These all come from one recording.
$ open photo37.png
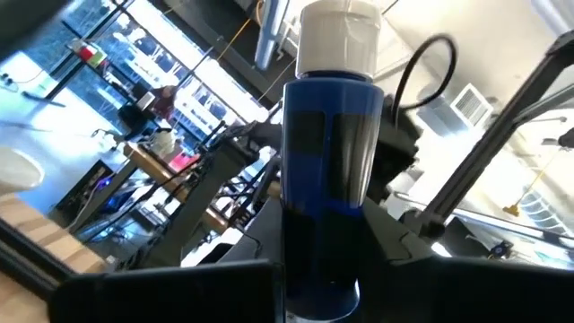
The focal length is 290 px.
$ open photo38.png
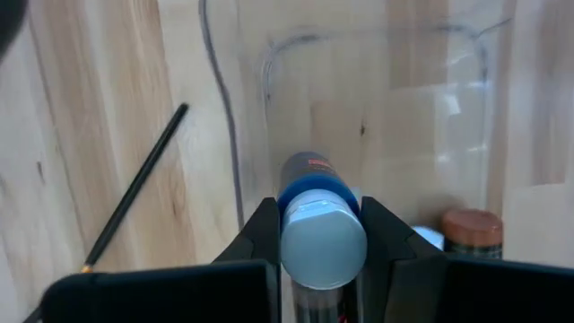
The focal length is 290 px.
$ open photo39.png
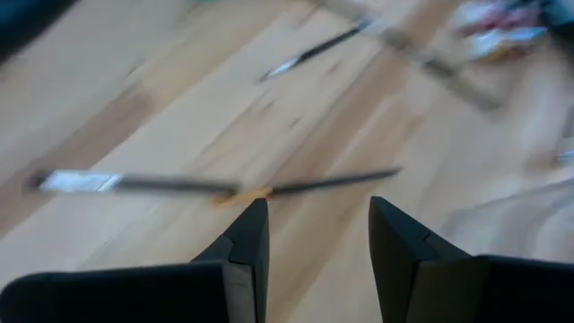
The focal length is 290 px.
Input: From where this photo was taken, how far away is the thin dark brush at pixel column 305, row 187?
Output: around 0.8 feet
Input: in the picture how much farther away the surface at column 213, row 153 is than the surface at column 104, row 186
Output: around 0.1 feet
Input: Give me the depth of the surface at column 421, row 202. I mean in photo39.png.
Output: around 0.9 feet
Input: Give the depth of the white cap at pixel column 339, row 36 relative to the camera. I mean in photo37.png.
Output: around 0.3 feet
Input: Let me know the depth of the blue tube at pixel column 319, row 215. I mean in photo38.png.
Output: around 0.3 feet
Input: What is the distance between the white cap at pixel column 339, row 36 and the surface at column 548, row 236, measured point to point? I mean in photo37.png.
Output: around 10.6 feet
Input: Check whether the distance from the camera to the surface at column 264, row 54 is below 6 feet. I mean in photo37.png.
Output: no
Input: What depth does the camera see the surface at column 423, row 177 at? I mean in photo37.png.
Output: around 12.3 feet
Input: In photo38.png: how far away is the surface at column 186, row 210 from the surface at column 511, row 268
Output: around 0.6 feet
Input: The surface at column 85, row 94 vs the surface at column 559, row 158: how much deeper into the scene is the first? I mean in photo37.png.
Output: around 3.1 feet
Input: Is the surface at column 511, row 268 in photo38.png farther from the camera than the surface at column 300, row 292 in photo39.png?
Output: no
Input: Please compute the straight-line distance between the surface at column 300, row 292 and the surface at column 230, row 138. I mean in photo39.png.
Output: around 0.4 feet
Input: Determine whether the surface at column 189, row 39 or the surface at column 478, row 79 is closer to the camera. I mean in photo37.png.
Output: the surface at column 478, row 79
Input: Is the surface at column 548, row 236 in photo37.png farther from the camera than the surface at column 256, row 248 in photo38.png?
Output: yes
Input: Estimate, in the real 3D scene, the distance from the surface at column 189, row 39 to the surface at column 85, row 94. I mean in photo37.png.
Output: around 4.8 feet
